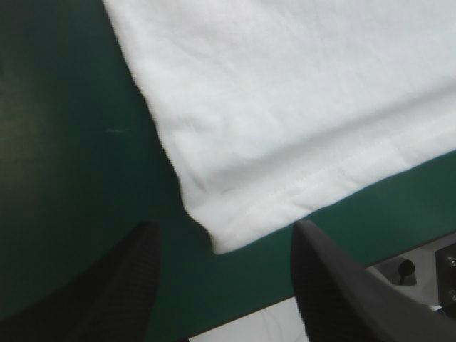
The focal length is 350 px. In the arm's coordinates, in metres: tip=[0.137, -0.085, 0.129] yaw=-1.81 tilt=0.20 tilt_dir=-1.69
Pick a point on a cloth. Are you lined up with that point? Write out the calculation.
Cloth: at (287, 105)
Where the gripper would land: (205, 184)
Gap right in the image ≈ 0.041 m
Gap up in the image ≈ 0.035 m
Image right, in the arm's axes = (cos(yaw), sin(yaw)) = (cos(-1.81), sin(-1.81)) = (-0.237, -0.972)
Image up, in the arm's axes = (-sin(yaw), cos(yaw)) = (0.972, -0.237)
Move = gap right × image right + gap up × image up = 0.041 × (-0.237, -0.972) + 0.035 × (0.972, -0.237) = (0.024, -0.048) m
New position = tip + move = (0.137, -0.085) + (0.024, -0.048) = (0.161, -0.133) m
Distance to move = √(0.024² + (-0.048)²) = 0.054 m
Lined up (within 0.02 m)? 0.054 ≥ 0.02, so no
